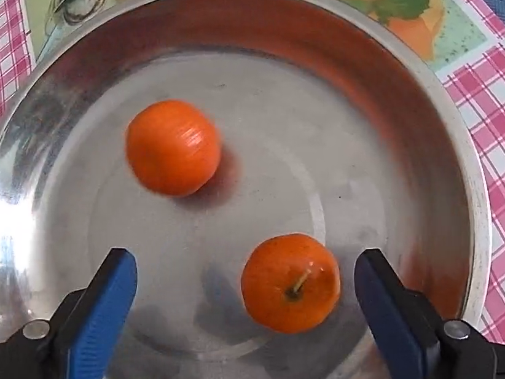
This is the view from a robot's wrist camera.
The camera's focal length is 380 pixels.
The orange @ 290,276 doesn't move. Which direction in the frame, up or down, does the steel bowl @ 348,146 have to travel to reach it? down
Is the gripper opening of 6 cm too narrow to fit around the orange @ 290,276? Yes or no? No
